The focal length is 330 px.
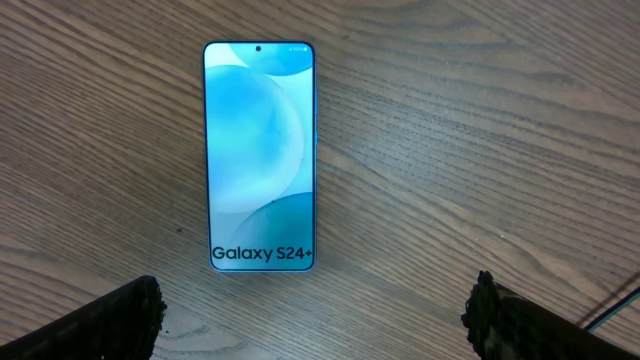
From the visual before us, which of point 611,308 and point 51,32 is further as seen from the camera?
point 611,308

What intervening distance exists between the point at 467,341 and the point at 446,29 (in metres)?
0.235

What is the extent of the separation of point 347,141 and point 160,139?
0.132 metres

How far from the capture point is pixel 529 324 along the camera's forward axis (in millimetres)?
72

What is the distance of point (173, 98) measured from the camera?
226 millimetres

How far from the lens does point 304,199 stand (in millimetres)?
226

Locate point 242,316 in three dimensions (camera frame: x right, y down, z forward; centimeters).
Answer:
(-5.9, 10.3, 24.6)

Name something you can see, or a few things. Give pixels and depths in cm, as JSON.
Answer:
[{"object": "phone", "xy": [261, 160], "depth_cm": 22.3}]

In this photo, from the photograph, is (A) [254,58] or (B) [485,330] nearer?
(B) [485,330]

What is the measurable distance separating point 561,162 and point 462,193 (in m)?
0.077

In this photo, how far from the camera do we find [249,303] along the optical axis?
0.245 meters

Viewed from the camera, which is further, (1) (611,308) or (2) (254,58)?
(1) (611,308)

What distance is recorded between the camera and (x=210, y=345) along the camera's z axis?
0.248 metres

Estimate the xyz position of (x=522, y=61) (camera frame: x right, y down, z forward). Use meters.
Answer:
(0.144, -0.085, 0.229)

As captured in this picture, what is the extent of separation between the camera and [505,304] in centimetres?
8.2

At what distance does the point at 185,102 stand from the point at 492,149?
22.2 centimetres

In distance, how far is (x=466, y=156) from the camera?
0.772 feet

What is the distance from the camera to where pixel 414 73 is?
0.228m
